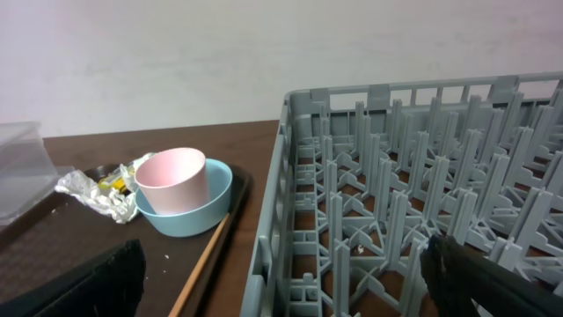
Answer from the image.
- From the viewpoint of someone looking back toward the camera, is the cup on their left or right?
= right
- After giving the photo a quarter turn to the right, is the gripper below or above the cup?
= below
